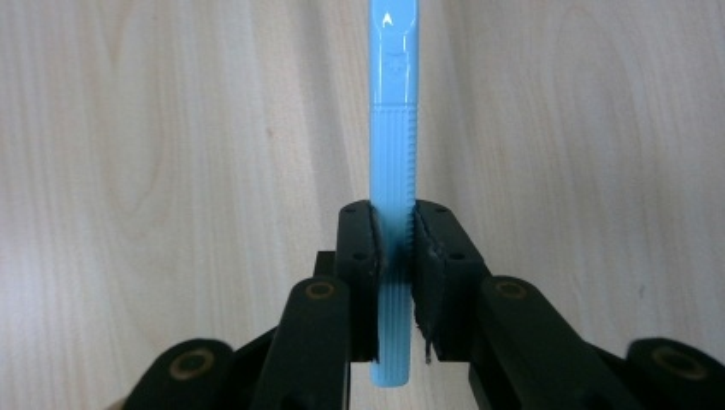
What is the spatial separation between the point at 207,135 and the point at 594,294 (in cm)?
16.9

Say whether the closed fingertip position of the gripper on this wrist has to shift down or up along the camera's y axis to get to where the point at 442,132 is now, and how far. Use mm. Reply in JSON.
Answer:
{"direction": "up", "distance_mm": 37}

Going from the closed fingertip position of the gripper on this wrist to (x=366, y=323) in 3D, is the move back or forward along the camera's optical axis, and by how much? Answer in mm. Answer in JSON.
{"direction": "back", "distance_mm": 41}

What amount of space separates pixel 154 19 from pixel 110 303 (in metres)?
0.131

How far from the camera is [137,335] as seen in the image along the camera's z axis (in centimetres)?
16.4

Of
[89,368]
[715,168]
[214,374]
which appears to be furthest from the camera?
[89,368]

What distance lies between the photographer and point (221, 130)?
162 mm

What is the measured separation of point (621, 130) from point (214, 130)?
16.4 centimetres

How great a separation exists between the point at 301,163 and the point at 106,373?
130 millimetres

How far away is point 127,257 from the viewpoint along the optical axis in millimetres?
166

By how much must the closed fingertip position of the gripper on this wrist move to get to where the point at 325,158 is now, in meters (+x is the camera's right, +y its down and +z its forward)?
(-0.025, -0.027, 0.041)

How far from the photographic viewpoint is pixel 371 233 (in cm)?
8.0

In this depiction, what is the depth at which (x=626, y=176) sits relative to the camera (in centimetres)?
13.8

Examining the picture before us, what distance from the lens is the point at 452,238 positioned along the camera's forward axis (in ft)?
0.253

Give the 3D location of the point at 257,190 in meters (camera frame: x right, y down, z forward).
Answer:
(-0.045, -0.006, 0.158)

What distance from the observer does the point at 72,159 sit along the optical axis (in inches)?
6.80

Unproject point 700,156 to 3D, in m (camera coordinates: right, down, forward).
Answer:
(0.123, -0.018, 0.134)

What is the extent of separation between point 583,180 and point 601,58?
0.154ft

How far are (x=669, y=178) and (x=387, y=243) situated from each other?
118 millimetres

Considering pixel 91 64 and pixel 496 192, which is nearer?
pixel 496 192

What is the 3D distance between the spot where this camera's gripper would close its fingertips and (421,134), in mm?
53

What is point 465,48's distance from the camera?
0.485ft

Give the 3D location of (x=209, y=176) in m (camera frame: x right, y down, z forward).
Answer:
(-0.067, -0.012, 0.162)

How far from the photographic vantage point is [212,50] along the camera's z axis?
16.4 cm

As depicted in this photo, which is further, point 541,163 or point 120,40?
point 120,40

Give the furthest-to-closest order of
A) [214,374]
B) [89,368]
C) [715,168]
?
[89,368]
[715,168]
[214,374]
